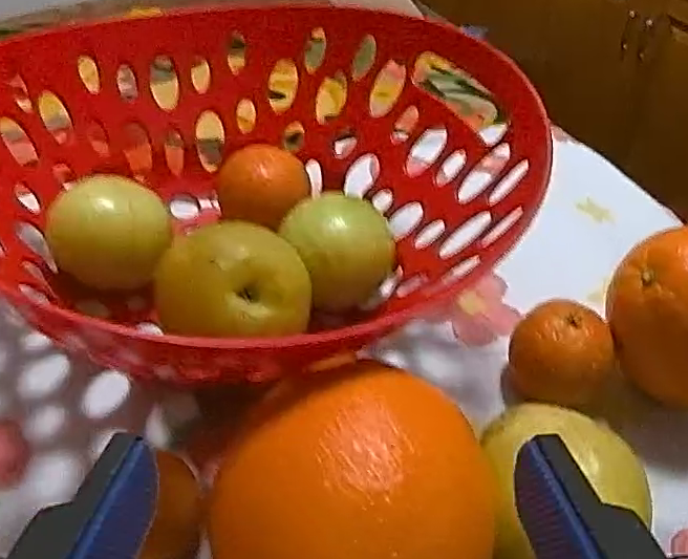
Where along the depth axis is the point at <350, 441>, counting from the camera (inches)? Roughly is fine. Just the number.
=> 6
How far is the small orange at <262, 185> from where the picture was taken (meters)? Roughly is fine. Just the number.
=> 0.30
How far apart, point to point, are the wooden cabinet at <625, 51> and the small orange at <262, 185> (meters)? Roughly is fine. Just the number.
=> 1.43
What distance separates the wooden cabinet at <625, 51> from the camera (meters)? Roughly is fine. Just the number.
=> 1.41
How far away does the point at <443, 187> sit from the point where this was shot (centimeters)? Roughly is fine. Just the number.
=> 28
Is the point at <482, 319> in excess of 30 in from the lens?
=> No
